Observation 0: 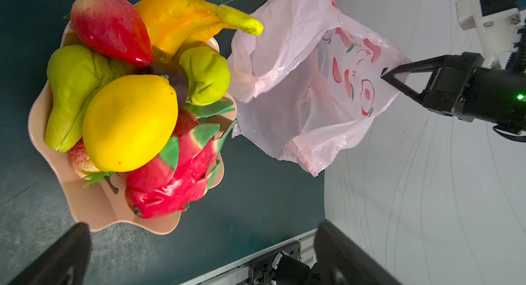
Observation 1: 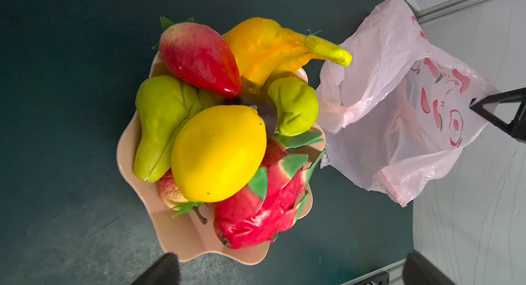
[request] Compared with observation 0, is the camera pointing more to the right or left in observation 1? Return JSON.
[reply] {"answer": "left"}
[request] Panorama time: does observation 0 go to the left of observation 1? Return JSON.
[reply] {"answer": "no"}
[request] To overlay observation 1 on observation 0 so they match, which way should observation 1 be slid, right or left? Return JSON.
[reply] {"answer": "left"}
